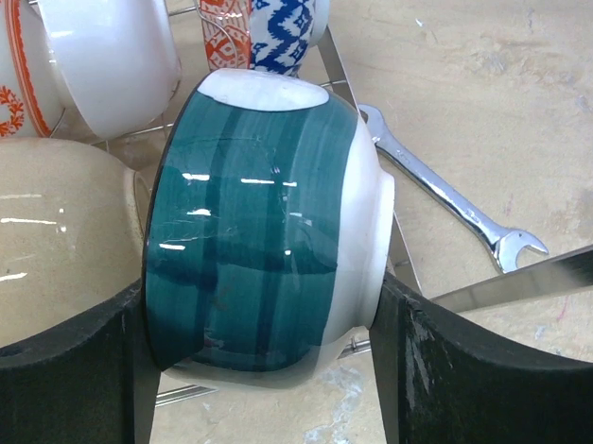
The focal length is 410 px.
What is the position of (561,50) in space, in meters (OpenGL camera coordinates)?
(0.207, 0.135, -0.333)

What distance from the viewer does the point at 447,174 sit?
0.303 meters

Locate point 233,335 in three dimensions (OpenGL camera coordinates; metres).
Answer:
(-0.016, -0.029, -0.102)

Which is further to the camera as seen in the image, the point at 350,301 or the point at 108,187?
the point at 108,187

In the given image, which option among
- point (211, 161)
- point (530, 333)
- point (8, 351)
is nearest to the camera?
point (8, 351)

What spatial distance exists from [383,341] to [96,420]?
0.241 feet

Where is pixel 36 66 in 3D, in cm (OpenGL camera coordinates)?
(-13.6, 8.2, -20.7)

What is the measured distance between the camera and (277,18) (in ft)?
0.629

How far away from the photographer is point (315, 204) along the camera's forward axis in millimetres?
100

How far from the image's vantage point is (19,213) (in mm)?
142

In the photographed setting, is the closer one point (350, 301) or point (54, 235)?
point (350, 301)

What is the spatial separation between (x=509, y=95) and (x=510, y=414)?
319 mm

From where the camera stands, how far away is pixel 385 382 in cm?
11.3

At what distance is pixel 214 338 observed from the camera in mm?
103

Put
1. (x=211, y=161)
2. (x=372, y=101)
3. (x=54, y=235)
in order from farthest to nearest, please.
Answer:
(x=372, y=101) → (x=54, y=235) → (x=211, y=161)

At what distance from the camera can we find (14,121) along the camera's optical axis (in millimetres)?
207

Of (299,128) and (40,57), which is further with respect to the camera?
(40,57)

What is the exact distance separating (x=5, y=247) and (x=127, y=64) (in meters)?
0.111

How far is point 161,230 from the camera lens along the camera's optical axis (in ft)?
0.323

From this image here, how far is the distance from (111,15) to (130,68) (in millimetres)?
25

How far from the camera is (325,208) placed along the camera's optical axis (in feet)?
0.329

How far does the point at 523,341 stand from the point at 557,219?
0.293 ft
